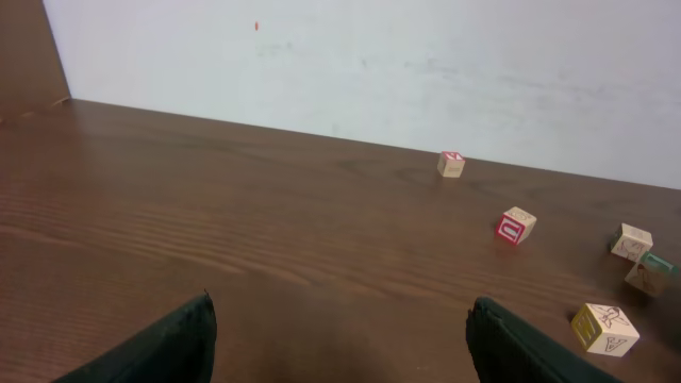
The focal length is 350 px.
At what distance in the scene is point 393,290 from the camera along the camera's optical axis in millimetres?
329

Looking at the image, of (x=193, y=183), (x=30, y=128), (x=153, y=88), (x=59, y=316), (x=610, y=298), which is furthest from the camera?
(x=153, y=88)

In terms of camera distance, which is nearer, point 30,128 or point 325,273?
point 325,273

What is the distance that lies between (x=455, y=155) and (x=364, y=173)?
145mm

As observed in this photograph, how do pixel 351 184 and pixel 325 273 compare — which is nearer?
pixel 325 273

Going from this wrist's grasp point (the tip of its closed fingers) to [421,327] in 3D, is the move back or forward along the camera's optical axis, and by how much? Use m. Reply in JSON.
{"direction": "forward", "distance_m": 0.202}

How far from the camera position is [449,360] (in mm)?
273

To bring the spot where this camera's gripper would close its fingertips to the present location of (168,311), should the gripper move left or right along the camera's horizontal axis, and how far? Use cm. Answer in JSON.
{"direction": "left", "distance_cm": 14.2}

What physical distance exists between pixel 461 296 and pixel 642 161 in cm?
49.0

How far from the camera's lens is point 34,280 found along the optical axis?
29.3 centimetres

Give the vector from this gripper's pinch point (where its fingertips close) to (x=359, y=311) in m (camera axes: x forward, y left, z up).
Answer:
(0.209, -0.015, -0.071)

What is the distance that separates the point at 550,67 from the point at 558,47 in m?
0.029

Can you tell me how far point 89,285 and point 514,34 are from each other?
606mm

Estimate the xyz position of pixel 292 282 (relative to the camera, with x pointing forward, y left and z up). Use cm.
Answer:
(32.4, 4.7, -8.4)

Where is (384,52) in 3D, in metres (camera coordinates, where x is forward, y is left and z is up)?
(0.540, -0.066, 0.219)

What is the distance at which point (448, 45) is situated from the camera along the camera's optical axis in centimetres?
52.4

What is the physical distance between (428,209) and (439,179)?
0.093 meters

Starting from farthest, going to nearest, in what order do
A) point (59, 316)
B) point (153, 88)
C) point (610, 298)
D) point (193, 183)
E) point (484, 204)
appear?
point (153, 88) → point (484, 204) → point (193, 183) → point (610, 298) → point (59, 316)

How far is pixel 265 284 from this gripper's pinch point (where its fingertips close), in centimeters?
23.9

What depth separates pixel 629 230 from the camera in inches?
16.10

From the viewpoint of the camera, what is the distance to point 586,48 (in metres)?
0.505

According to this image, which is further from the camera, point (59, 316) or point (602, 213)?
point (602, 213)

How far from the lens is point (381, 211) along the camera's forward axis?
1.450 ft

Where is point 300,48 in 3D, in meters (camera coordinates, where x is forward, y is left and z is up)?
(0.551, 0.067, 0.231)

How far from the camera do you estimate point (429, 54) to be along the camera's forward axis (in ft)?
1.752

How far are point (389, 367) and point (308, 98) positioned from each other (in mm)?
451

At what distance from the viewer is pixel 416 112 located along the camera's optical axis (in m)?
0.581
